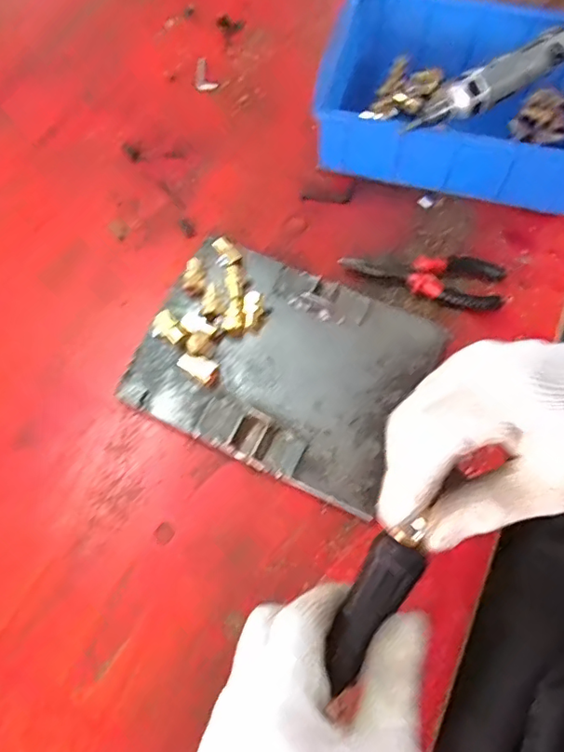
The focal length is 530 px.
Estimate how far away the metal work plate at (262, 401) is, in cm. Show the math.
Opposite edges: (133, 354), (383, 471)
Real size parallel to the image plane ≈ 25.4 cm
Size in the image = √((383 − 133)² + (471 − 354)²) = 276 px
Depth = focal length × real size ÷ size in the image = 530 × 25.4 ÷ 276 = 48.8 cm
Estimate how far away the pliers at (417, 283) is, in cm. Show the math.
Opposite edges: (339, 260), (503, 278)
Real size parallel to the image plane ≈ 16.4 cm
Size in the image = √((503 − 339)² + (278 − 260)²) = 165 px
Depth = focal length × real size ÷ size in the image = 530 × 16.4 ÷ 165 = 52.7 cm
